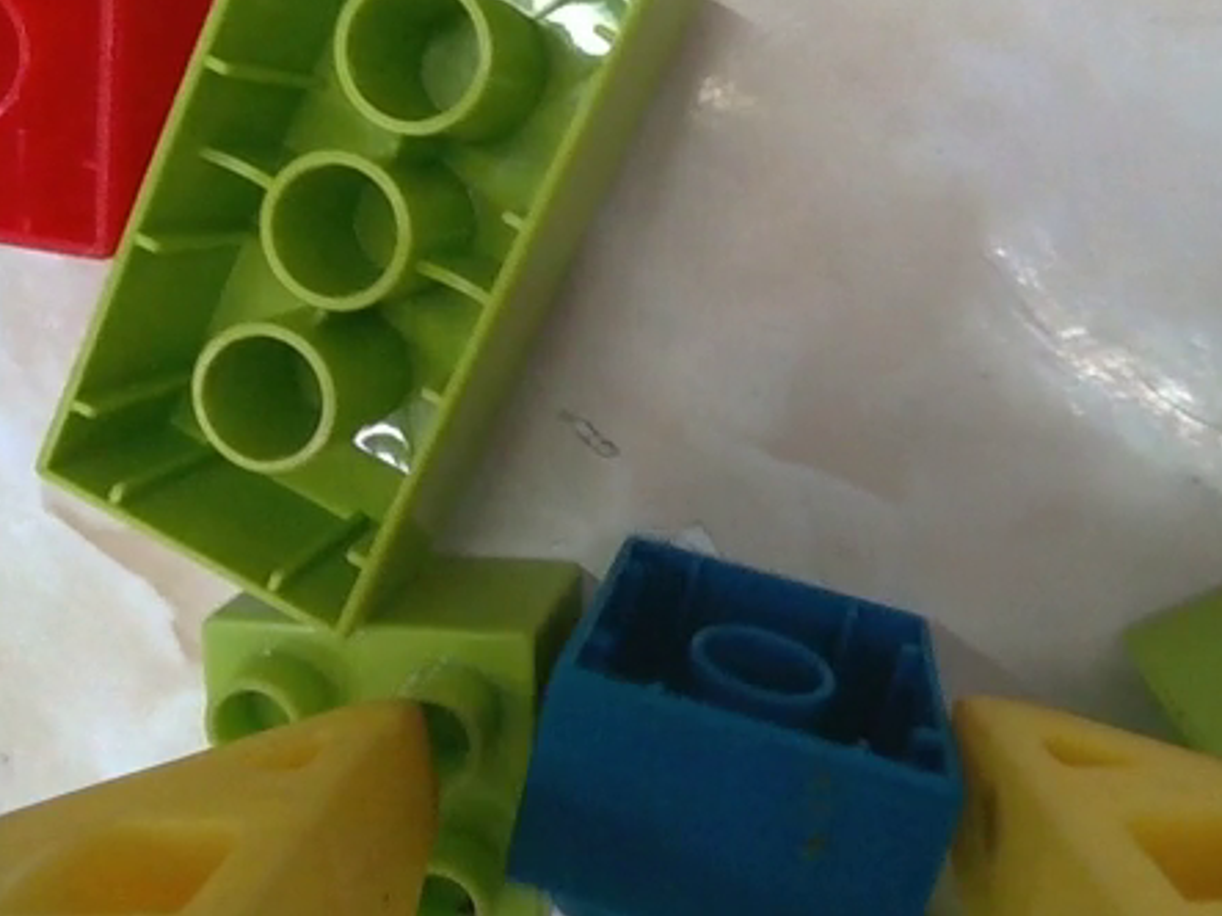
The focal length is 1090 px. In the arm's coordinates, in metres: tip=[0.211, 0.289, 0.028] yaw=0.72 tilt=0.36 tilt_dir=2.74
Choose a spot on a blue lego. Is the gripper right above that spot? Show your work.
Blue lego: at (746, 784)
Going straight down, the gripper lands at: (688, 752)
Gap right in the image: about 0.006 m
Gap up in the image: about 0.004 m
Image right, in the arm's axes = (cos(yaw), sin(yaw)) = (cos(0.72), sin(0.72)) = (0.752, 0.659)
Image up, in the arm's axes = (-sin(yaw), cos(yaw)) = (-0.659, 0.752)
Move = gap right * image right + gap up * image up = 0.006 * (0.752, 0.659) + 0.004 * (-0.659, 0.752) = (0.002, 0.007) m
Target = tip + move = (0.211, 0.289) + (0.002, 0.007) = (0.213, 0.296) m
Distance to move = sqrt(0.002^2 + 0.007^2) = 0.007 m
Lined up (within 0.02 m)? 0.007 < 0.02, so yes
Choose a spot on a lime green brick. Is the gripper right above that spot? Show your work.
Lime green brick: at (470, 635)
Going straight down, the gripper lands at: (688, 752)
Gap right in the image: about -0.020 m
Gap up in the image: about 0.009 m
Image right, in the arm's axes = (cos(yaw), sin(yaw)) = (cos(0.72), sin(0.72)) = (0.752, 0.659)
Image up, in the arm's axes = (-sin(yaw), cos(yaw)) = (-0.659, 0.752)
Move = gap right * image right + gap up * image up = -0.020 * (0.752, 0.659) + 0.009 * (-0.659, 0.752) = (-0.021, -0.006) m
Target = tip + move = (0.211, 0.289) + (-0.021, -0.006) = (0.190, 0.283) m
Distance to move = sqrt((-0.021)^2 + (-0.006)^2) = 0.022 m
Lined up (within 0.02 m)? 0.022 >= 0.02, so no
